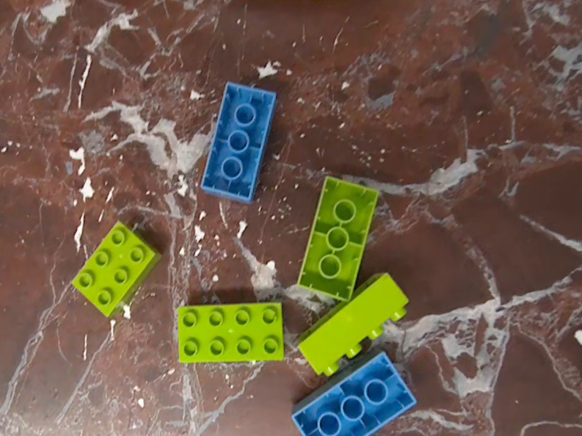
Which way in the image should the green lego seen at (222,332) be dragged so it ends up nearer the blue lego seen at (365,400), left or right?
Right.

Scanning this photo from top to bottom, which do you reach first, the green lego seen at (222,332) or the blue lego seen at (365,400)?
The green lego.

